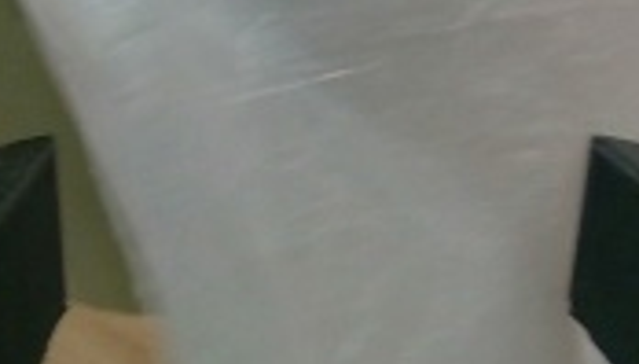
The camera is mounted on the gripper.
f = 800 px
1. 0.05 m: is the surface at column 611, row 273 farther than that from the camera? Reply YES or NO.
YES
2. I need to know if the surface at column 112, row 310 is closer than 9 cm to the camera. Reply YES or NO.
NO
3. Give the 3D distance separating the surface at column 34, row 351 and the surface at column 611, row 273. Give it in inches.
2.7
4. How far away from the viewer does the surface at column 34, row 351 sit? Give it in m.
0.091
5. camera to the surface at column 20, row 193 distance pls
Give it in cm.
8.7
